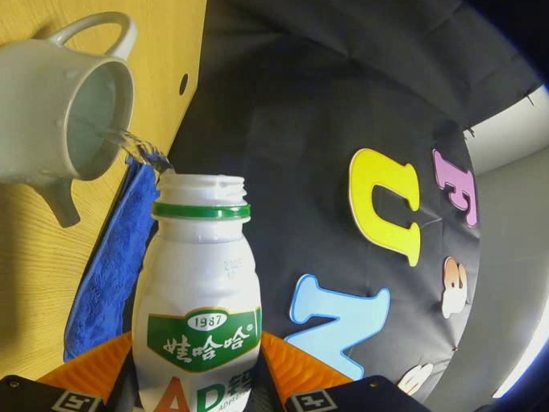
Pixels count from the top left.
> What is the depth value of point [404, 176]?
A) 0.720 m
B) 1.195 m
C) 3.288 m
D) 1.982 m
A) 0.720 m
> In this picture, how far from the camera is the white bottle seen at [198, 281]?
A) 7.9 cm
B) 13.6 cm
A) 7.9 cm
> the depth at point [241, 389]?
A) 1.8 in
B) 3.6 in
B) 3.6 in
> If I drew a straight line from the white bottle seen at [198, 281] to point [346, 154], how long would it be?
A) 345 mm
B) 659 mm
B) 659 mm
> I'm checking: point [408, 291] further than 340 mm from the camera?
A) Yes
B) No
A) Yes
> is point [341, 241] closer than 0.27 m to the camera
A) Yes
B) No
B) No
